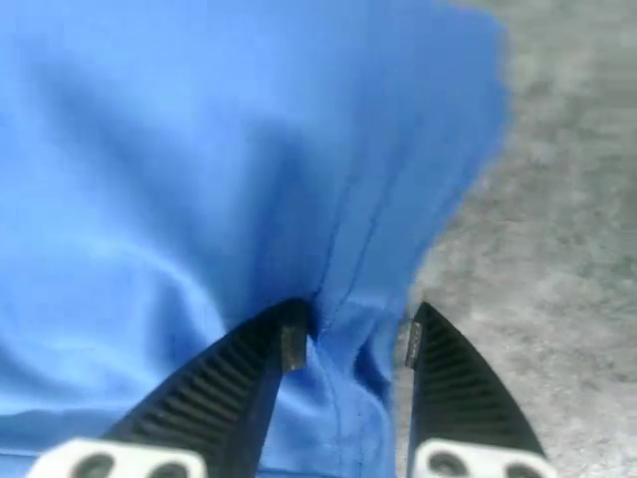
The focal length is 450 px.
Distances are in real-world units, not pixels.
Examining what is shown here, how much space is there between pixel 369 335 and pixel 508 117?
0.07 meters

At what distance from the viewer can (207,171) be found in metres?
0.10

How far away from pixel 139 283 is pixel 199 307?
16mm

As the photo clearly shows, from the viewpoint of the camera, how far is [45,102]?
0.10 metres

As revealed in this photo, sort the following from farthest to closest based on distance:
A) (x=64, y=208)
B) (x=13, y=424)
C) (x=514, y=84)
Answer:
(x=13, y=424)
(x=64, y=208)
(x=514, y=84)

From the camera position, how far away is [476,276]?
113mm

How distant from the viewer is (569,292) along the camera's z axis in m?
0.11

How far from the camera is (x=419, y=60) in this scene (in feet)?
0.27

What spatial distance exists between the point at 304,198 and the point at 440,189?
1.23 inches

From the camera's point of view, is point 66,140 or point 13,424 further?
point 13,424

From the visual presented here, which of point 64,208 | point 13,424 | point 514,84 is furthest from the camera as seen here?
point 13,424

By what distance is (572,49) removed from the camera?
0.08 m

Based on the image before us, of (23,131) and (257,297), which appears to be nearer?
(23,131)

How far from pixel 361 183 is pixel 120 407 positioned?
107 mm

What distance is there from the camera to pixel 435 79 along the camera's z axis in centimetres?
8.5

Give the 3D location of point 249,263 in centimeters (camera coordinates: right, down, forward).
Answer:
(-2.0, 0.6, 11.6)

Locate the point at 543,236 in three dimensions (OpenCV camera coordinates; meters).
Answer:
(0.051, -0.001, 0.106)

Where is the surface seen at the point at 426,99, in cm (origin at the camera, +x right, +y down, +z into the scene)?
(1.9, -2.7, 8.8)

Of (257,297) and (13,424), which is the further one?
(13,424)

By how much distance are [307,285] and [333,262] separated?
0.036 ft

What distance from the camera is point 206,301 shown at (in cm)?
12.1

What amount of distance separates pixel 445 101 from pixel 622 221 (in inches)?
2.05

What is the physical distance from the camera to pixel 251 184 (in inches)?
4.11
